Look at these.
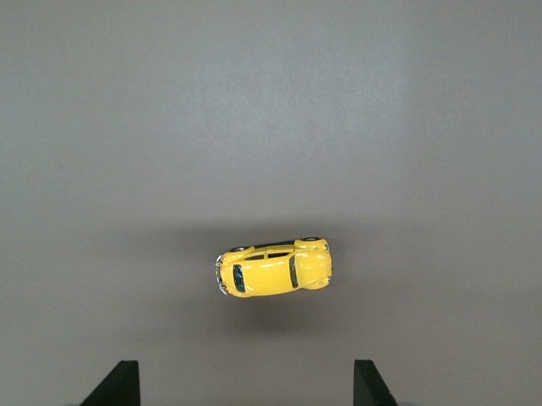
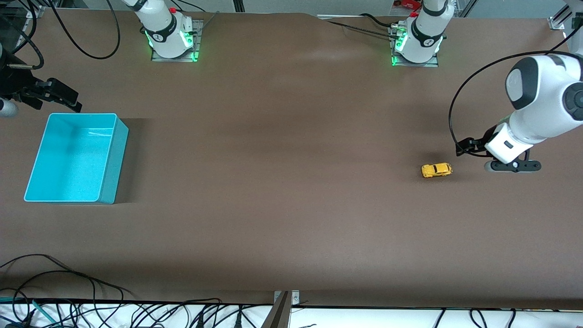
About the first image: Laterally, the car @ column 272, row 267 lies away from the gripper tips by 1.2 cm right.
